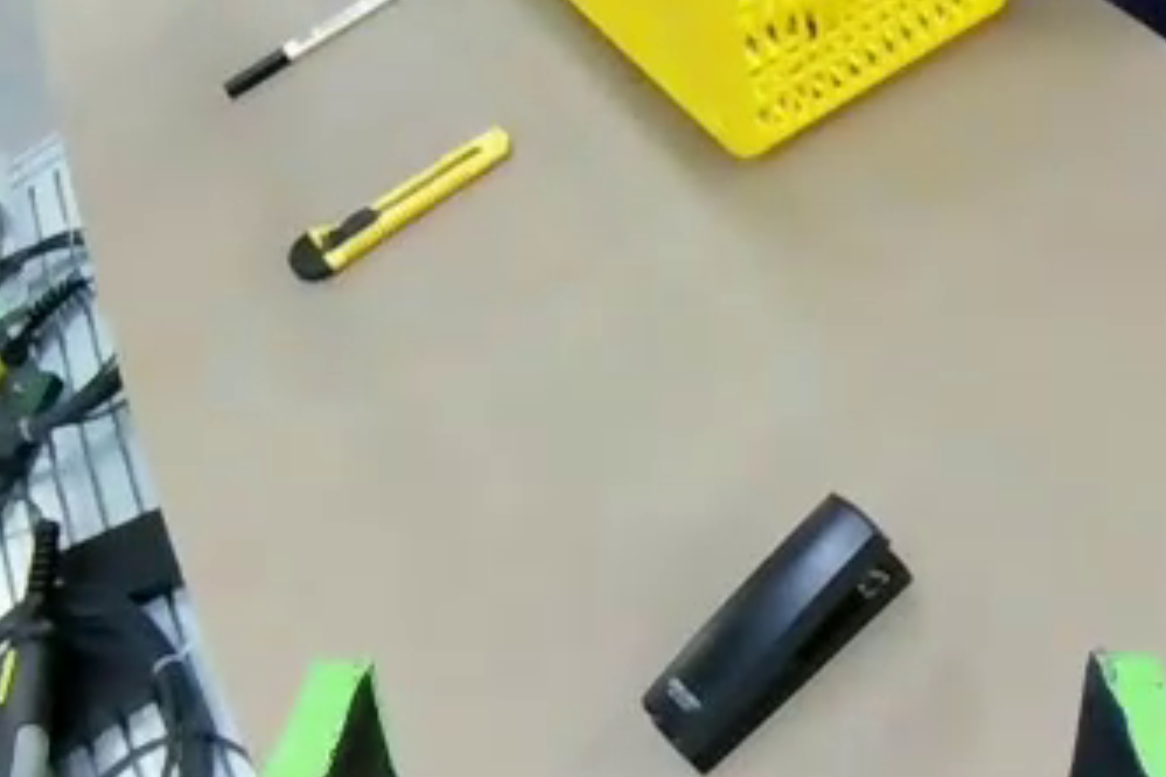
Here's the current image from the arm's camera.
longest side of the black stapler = 11 centimeters
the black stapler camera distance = 47 centimeters
